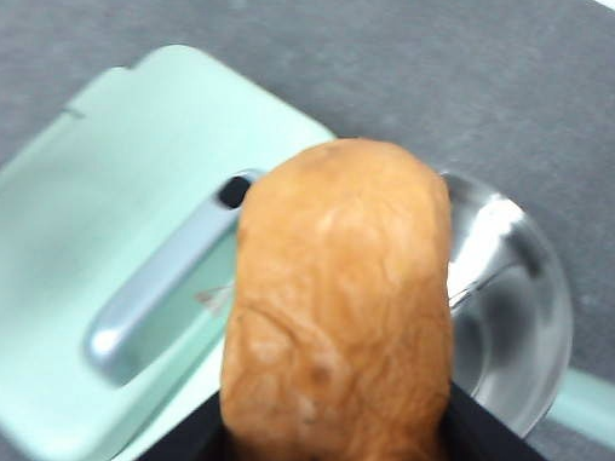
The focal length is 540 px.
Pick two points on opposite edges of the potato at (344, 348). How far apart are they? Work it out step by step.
Actual size: about 4.5 cm
Opposite edges: (224, 348), (452, 348)
Apparent size = 452 - 224 = 228 px
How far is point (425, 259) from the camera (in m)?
0.10
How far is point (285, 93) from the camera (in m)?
0.48
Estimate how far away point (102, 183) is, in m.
0.34
